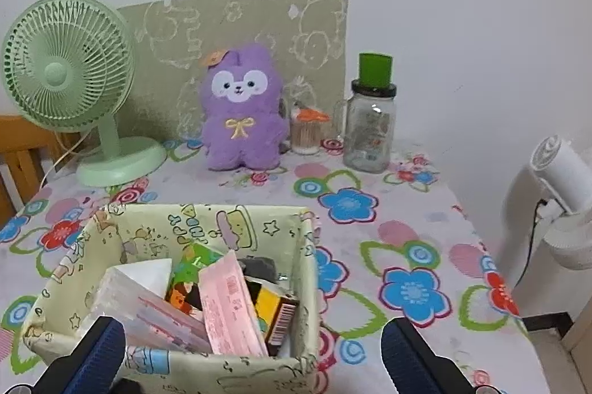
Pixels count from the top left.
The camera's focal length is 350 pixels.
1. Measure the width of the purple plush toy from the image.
12.3 cm
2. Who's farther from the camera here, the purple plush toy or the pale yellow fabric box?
the purple plush toy
